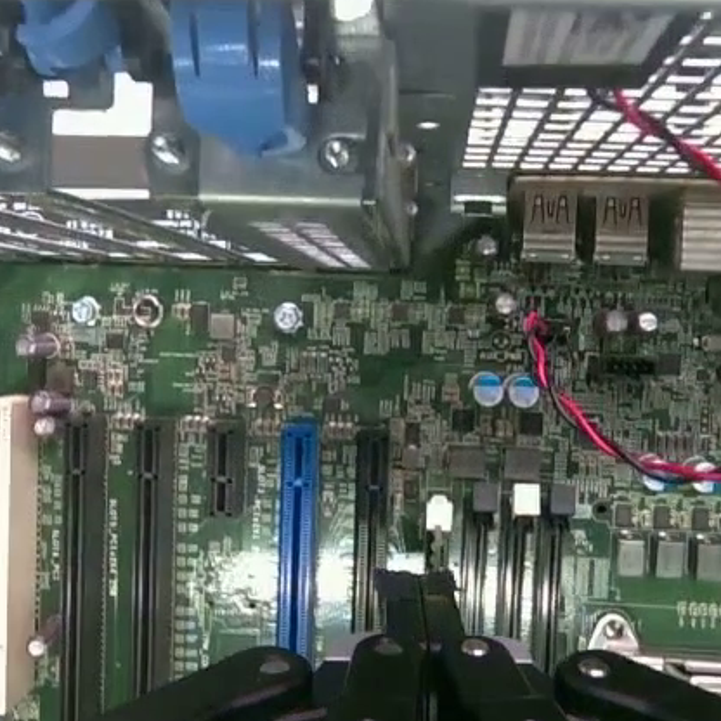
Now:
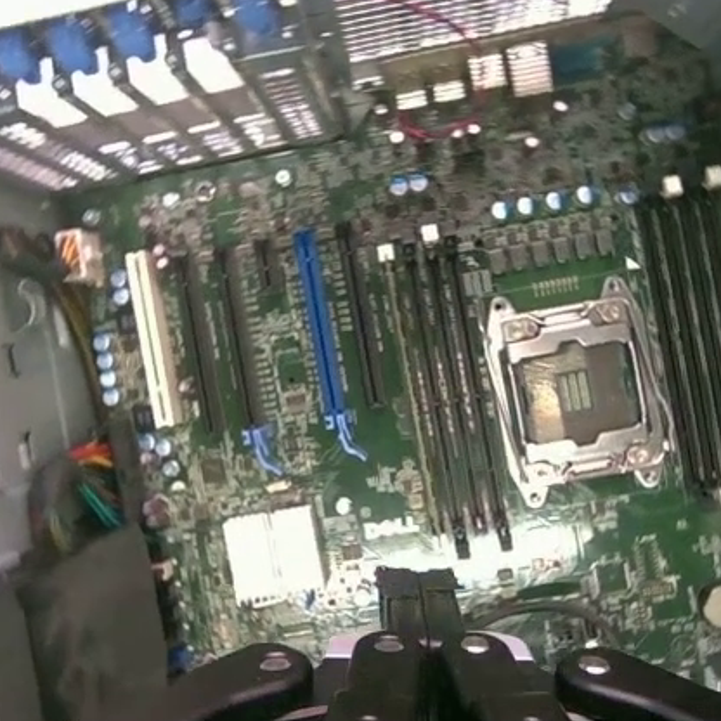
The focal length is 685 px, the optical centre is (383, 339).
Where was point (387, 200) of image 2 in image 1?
[460, 400]
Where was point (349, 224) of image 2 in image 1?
[385, 427]
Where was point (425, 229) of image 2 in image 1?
[521, 490]
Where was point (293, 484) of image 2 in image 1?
out of view
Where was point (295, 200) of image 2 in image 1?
[300, 360]
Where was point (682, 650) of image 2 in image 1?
out of view
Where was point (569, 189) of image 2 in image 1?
out of view
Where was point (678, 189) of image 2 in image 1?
out of view
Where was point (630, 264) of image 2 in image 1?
out of view
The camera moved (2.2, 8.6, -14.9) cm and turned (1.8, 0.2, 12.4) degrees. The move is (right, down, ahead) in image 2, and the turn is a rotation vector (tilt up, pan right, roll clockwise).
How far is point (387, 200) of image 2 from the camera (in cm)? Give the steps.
Same point in image 1: (460, 400)
Lens distortion: small
Corrected for the turn = (460, 400) rotated by (-1.8, -0.2, -12.4) degrees = (471, 404)
Parallax in y = 404 - 200 = 204 px
Pixels from centre = 404 - 339 = 65 px
Depth = (focal length * move down - pixels from centre * move ahead) / parallax = (685 * 8.6 - 65 * (-14.9)) / 204 = (5891 - (-968.5)) / 204 = 6859.5 / 204 = 33.6 cm
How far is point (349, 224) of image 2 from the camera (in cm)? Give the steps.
Same point in image 1: (385, 427)
Lens distortion: small
Corrected for the turn = (385, 427) rotated by (-1.8, -0.2, -12.4) degrees = (404, 447)
Parallax in y = 447 - 224 = 223 px
Pixels from centre = 447 - 339 = 108 px
Depth = (focal length * move down - pixels from centre * move ahead) / parallax = (685 * 8.6 - 108 * (-14.9)) / 223 = (5891 - (-1609.2)) / 223 = 7500.2 / 223 = 33.6 cm
